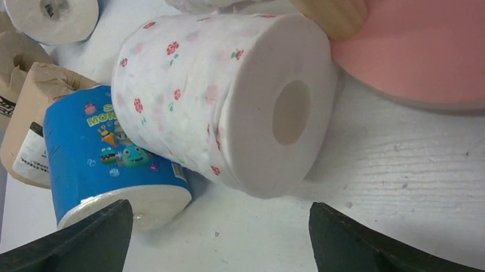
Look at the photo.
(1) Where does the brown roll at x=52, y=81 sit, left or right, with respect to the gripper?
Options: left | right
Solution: left
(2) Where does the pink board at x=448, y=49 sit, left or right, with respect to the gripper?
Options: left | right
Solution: right
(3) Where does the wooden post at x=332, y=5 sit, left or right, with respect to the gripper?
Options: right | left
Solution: right
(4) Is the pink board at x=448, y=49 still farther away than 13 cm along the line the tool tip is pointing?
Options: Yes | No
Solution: No
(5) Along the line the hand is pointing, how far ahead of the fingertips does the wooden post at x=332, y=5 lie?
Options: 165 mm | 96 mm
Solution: 96 mm
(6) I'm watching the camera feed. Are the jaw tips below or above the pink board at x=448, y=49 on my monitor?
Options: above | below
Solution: below
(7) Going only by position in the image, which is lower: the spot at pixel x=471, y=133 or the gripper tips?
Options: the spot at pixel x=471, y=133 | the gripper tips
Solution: the gripper tips
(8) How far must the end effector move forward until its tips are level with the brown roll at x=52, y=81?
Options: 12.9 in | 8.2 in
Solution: 8.2 in
